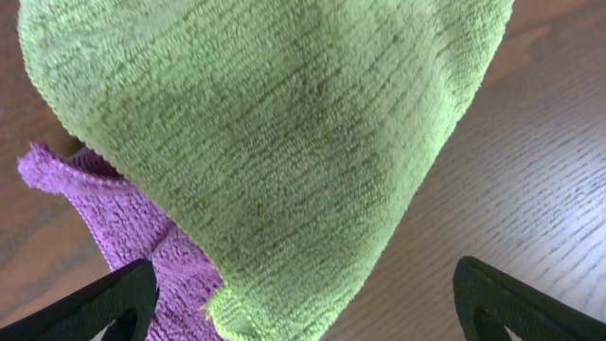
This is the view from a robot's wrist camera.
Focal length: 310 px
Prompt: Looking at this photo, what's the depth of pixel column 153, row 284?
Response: Approximately 9.7cm.

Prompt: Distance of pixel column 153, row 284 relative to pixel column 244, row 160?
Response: Around 4.9cm.

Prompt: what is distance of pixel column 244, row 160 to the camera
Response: 10.2cm, roughly.

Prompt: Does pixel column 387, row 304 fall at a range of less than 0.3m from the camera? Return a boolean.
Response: true

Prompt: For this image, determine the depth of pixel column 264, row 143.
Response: It's roughly 10.3cm from the lens.

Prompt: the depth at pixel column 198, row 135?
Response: Roughly 9.9cm from the viewpoint.

